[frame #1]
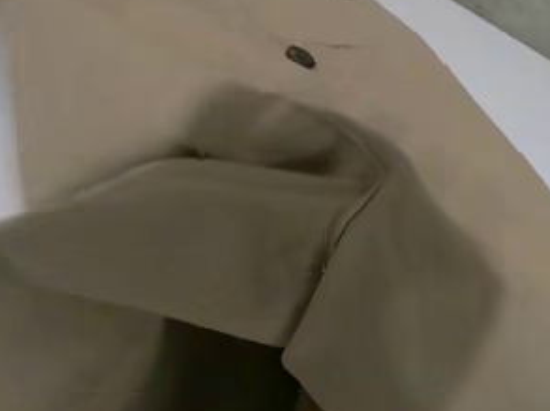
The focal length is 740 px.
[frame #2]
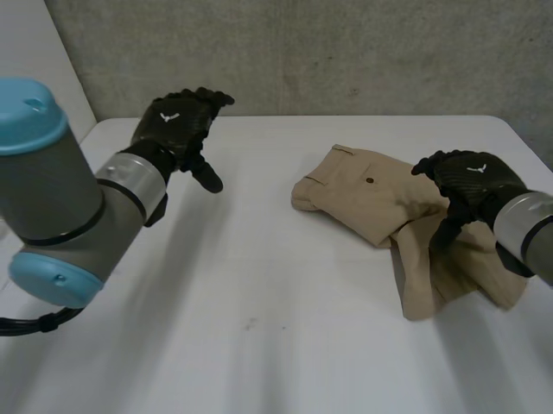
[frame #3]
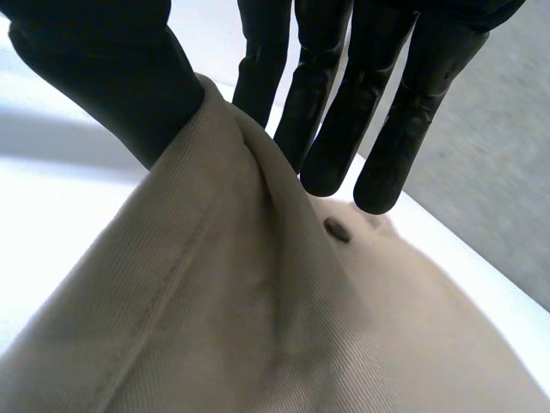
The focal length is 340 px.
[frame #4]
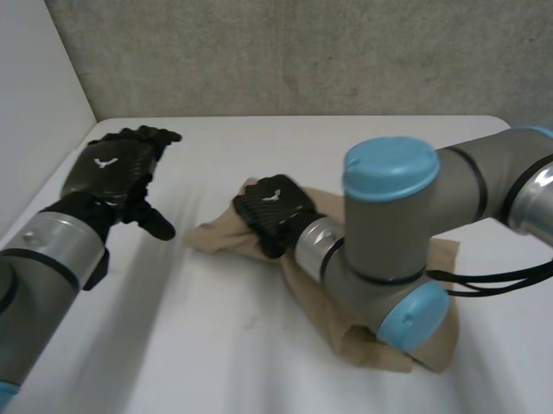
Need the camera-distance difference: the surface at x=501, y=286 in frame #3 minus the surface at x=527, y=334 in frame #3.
From the camera, the surface at x=501, y=286 in frame #3 is more distant than the surface at x=527, y=334 in frame #3 by 0.095 m.
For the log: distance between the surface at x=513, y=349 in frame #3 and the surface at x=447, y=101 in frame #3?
The straight-line distance between the surface at x=513, y=349 in frame #3 and the surface at x=447, y=101 in frame #3 is 0.452 m.
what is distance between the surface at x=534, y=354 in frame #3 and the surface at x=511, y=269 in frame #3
A string stretched from the surface at x=534, y=354 in frame #3 to the surface at x=511, y=269 in frame #3 would measure 0.206 m.
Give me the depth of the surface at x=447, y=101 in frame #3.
The distance between the lens and the surface at x=447, y=101 in frame #3 is 0.640 m.
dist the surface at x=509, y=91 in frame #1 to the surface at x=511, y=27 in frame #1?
The surface at x=511, y=27 in frame #1 lies at a distance from the surface at x=509, y=91 in frame #1 of about 0.119 m.
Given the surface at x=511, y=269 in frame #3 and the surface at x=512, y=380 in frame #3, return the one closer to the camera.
Checking the surface at x=511, y=269 in frame #3 against the surface at x=512, y=380 in frame #3, the one with less depth is the surface at x=512, y=380 in frame #3.
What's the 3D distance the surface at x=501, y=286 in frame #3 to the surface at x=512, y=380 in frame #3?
As the crow flies, the surface at x=501, y=286 in frame #3 to the surface at x=512, y=380 in frame #3 is 0.232 m.
